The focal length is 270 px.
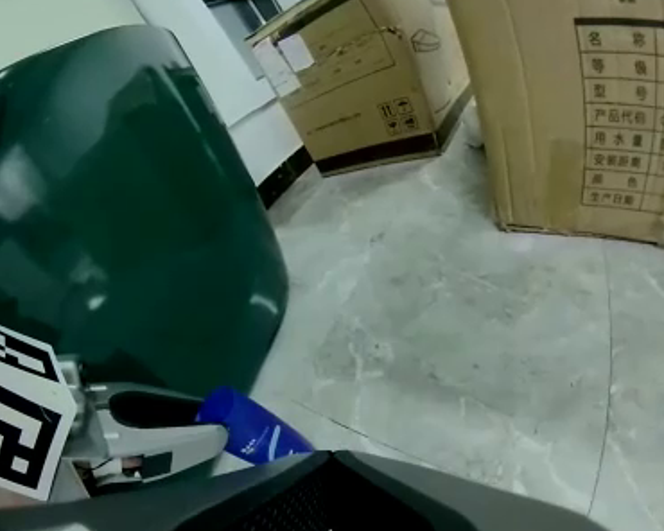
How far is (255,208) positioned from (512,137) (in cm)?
39.3

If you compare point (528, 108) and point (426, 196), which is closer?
point (528, 108)

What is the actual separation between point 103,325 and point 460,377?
42.0cm

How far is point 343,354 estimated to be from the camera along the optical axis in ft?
1.270

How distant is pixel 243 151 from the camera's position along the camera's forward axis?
98.5 centimetres

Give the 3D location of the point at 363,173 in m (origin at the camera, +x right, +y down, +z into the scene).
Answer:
(0.098, -0.296, 0.867)

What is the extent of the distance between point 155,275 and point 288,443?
0.255 metres

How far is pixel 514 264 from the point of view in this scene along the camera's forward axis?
1.182 feet

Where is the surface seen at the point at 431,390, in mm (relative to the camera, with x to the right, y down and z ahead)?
(120, 145, 287)

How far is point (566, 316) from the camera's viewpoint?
10.54 inches

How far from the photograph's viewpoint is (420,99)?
0.640 m

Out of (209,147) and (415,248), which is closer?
(209,147)

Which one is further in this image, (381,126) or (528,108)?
(381,126)

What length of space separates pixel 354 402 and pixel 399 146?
0.708 m

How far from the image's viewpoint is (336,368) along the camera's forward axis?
375mm

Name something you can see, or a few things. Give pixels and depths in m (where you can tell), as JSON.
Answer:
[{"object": "bottle", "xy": [250, 426], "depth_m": 0.198}, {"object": "bathtub", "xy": [70, 210]}]

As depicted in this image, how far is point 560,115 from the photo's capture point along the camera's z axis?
0.249 metres

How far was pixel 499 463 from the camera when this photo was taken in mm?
194
